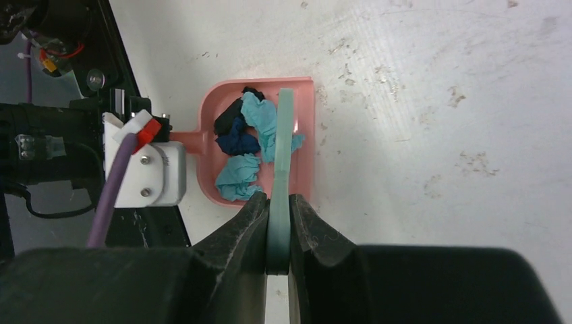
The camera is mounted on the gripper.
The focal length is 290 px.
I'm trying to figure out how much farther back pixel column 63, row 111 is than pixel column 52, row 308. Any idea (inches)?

7.4 inches

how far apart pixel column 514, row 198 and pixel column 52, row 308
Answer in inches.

14.0 inches

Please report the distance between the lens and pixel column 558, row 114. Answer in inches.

10.5 inches

